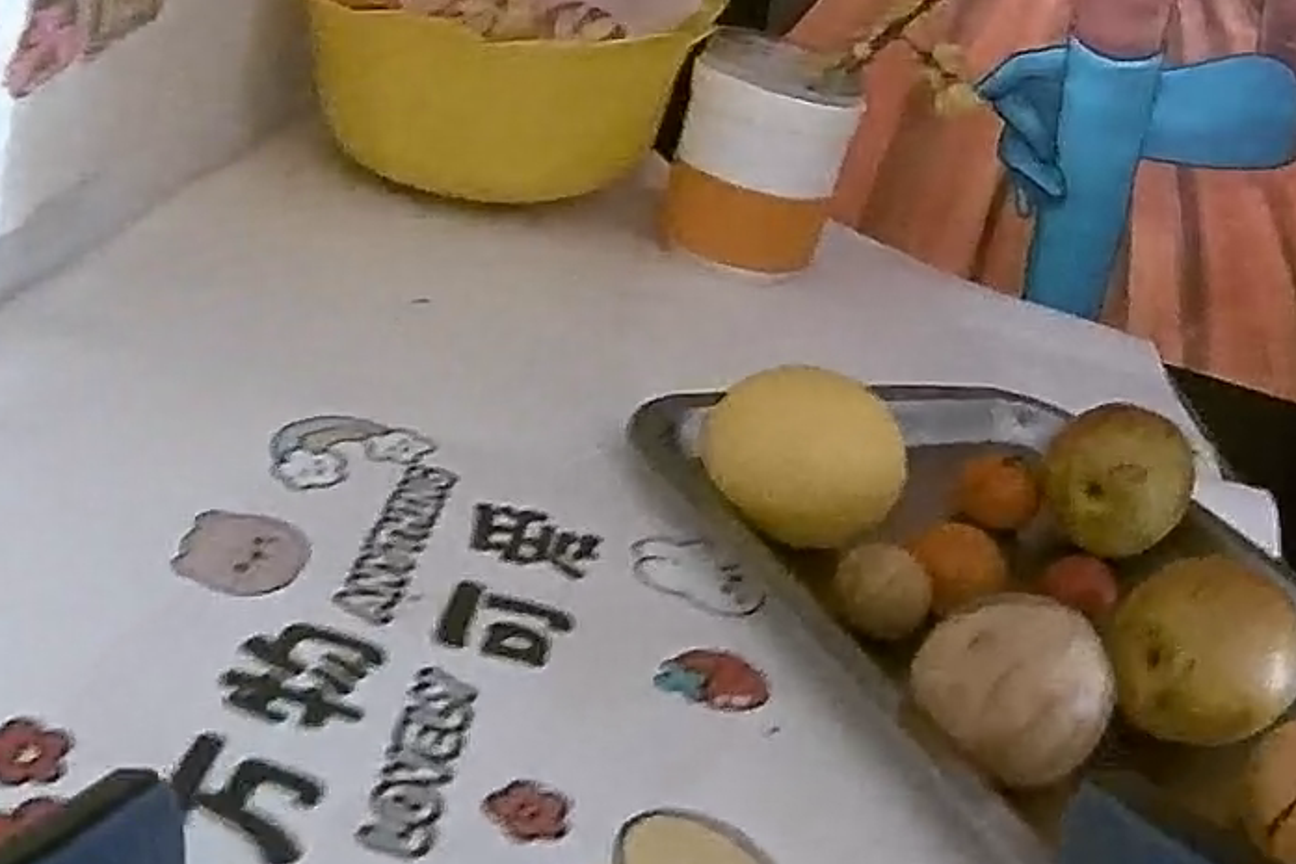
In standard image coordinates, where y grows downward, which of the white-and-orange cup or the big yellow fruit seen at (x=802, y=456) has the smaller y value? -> the white-and-orange cup
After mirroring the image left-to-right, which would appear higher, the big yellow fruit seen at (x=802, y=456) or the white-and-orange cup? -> the white-and-orange cup
